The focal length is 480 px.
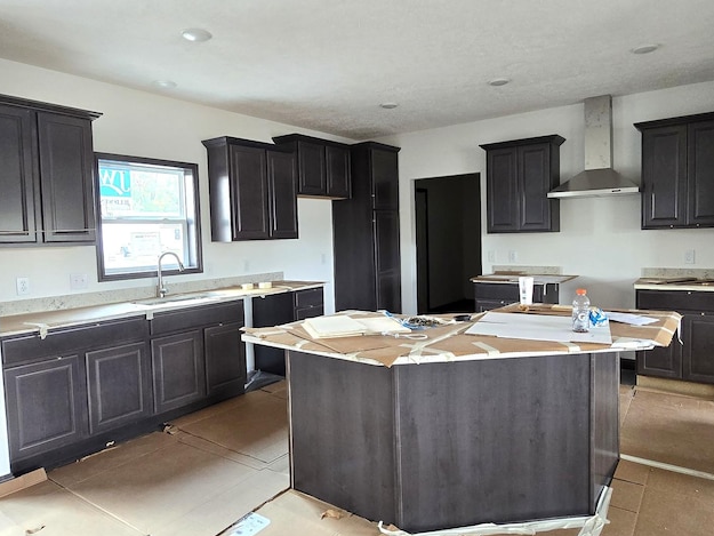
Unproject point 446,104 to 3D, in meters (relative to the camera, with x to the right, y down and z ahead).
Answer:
(0.87, -1.60, 4.67)

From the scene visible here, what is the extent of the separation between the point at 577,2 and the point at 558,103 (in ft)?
7.47

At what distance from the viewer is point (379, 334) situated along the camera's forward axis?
7.79ft

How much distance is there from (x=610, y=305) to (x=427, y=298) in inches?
120

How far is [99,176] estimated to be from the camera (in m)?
3.73

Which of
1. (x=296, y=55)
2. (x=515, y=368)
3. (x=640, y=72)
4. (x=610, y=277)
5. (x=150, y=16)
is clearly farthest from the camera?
(x=610, y=277)

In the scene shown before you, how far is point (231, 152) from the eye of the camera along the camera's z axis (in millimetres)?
4309

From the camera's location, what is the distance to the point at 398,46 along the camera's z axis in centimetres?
317

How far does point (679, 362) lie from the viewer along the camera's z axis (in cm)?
393

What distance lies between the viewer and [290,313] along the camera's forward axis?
4.56 m

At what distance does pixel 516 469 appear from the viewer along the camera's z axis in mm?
2167

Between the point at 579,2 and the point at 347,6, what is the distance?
127 centimetres

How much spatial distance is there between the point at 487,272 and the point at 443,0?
11.3 feet

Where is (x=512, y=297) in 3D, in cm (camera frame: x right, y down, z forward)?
(151, 29, 466)

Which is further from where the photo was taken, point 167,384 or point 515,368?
point 167,384

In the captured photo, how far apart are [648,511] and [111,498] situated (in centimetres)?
274

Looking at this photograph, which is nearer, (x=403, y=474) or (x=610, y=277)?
(x=403, y=474)

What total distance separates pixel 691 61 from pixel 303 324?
3549 millimetres

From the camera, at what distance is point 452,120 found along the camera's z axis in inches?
211

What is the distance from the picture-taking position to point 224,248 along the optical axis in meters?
4.64

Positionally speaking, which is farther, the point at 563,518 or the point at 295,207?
the point at 295,207

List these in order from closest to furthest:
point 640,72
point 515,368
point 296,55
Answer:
1. point 515,368
2. point 296,55
3. point 640,72

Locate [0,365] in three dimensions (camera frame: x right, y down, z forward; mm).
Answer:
(-1985, 541, 2667)
